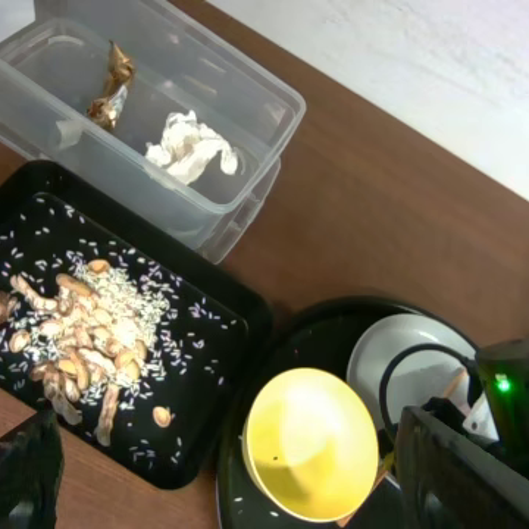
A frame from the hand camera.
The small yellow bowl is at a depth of 43.4 cm.
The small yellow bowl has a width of 12.3 cm.
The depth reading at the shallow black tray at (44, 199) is 45.9 cm.
